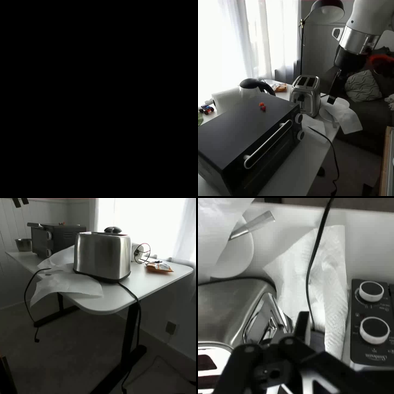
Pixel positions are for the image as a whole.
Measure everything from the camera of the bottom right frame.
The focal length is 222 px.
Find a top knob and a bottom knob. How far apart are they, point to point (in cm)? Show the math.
Top knob: pixel (374, 330), depth: about 31.6 cm
Bottom knob: pixel (371, 291), depth: about 38.2 cm
Gap across the image: about 5.7 cm
Depth gap = 38.2 - 31.6 = 6.6 cm
Total distance = sqrt(gap across the image^2 + depth gap^2) = sqrt(5.7^2 + 6.6^2) = 8.7 cm
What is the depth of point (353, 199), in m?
1.085
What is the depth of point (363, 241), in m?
0.419
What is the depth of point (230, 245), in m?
0.428
